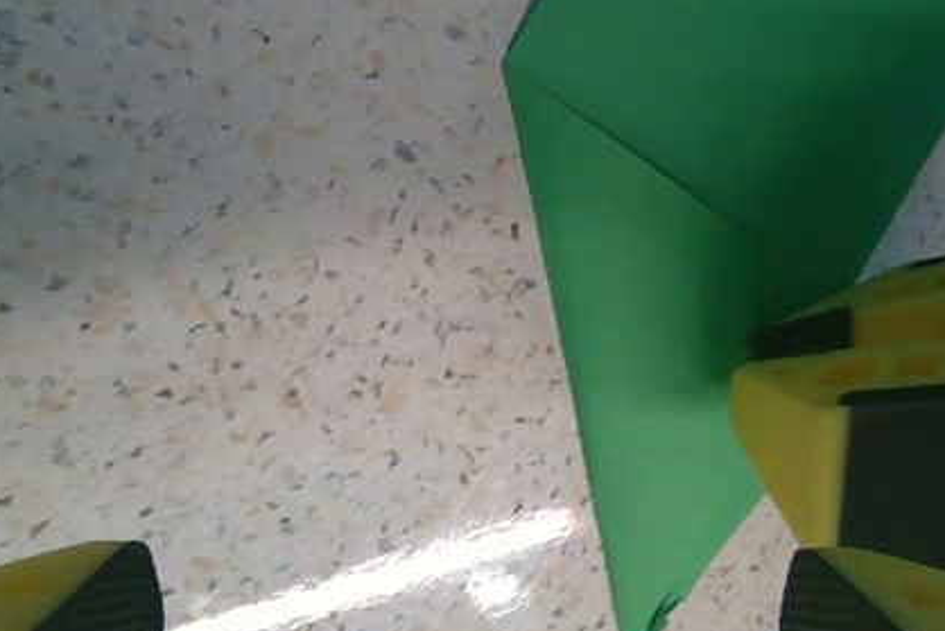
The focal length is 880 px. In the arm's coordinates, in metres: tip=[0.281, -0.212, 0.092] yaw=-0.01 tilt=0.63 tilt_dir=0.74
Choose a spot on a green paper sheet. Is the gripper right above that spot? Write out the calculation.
Green paper sheet: at (776, 7)
Going straight down, the gripper lands at: (269, 424)
Error right in the picture ≈ 0.118 m
Error up in the picture ≈ 0.088 m
Picture right, in the arm's axes = (cos(yaw), sin(yaw)) = (cos(-0.01), sin(-0.01)) = (1.000, -0.010)
Picture up, in the arm's axes = (-sin(yaw), cos(yaw)) = (0.010, 1.000)
Move = error right * picture right + error up * picture up = 0.118 * (1.000, -0.010) + 0.088 * (0.010, 1.000) = (0.119, 0.087) m
Target = tip + move = (0.281, -0.212) + (0.119, 0.087) = (0.400, -0.125) m
Distance to move = sqrt(0.119^2 + 0.087^2) = 0.147 m
Lined up (within 0.02 m)? 0.147 >= 0.02, so no
